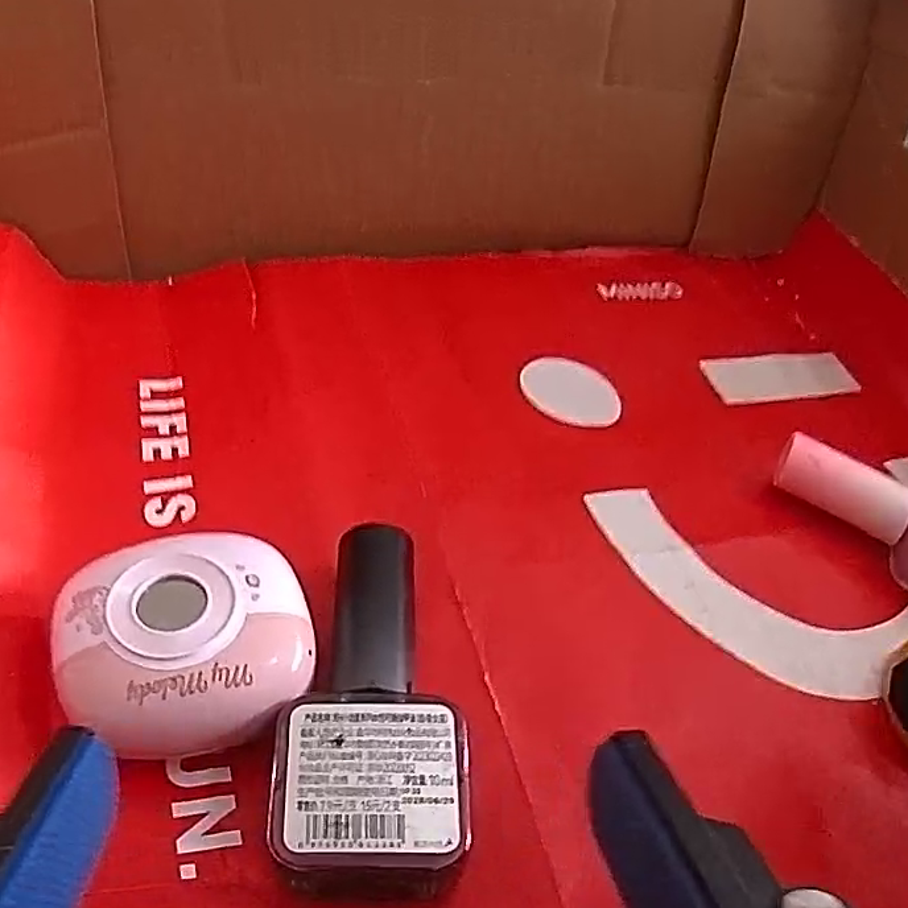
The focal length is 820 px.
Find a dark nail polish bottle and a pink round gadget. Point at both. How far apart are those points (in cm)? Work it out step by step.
Dark nail polish bottle: at (371, 763), depth ≈ 13.6 cm
Pink round gadget: at (189, 638), depth ≈ 14.5 cm
Difference across the image ≈ 3.9 cm
Depth difference = 14.5 − 13.6 = 0.9 cm
Straight-line distance = √(difference across the image² + depth difference²) = √(3.9² + 0.9²) = 4.0 cm
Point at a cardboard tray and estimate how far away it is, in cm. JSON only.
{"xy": [261, 66], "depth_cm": 21.6}
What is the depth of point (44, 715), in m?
0.158
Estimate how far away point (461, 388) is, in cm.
23.4
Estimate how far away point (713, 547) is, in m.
0.198
